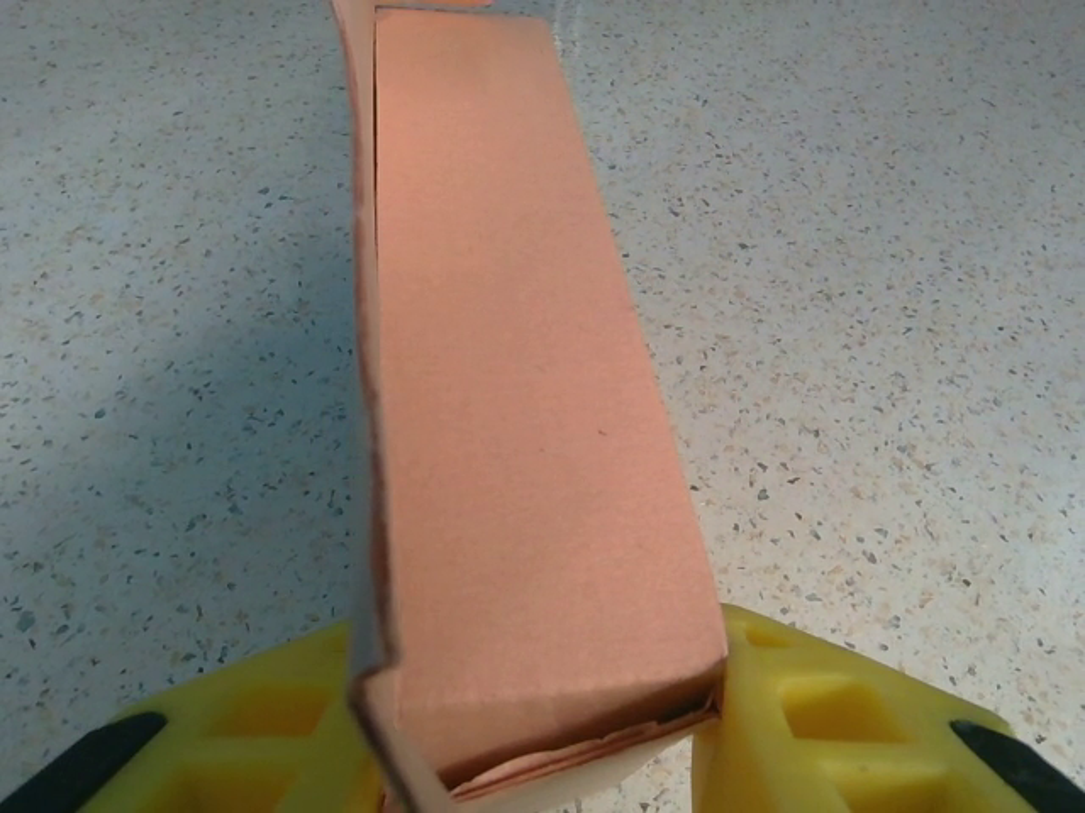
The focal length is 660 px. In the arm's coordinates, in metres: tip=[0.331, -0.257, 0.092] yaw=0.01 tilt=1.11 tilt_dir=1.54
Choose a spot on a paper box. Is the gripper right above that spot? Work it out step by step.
Paper box: pixel (526, 390)
Where the gripper would land: (551, 647)
Gap right in the picture ~ -0.005 m
Gap up in the picture ~ 0.026 m
Picture right, in the arm's axes = (cos(yaw), sin(yaw)) = (cos(0.01), sin(0.01)) = (1.000, 0.010)
Picture up, in the arm's axes = (-sin(yaw), cos(yaw)) = (-0.010, 1.000)
Move = gap right * picture right + gap up * picture up = -0.005 * (1.000, 0.010) + 0.026 * (-0.010, 1.000) = (-0.005, 0.026) m
Goal = tip + move = (0.331, -0.257) + (-0.005, 0.026) = (0.326, -0.231) m
Length of the move = sqrt((-0.005)**2 + 0.026**2) = 0.026 m
Lined up (within 0.02 m)? 0.026 >= 0.02, so no
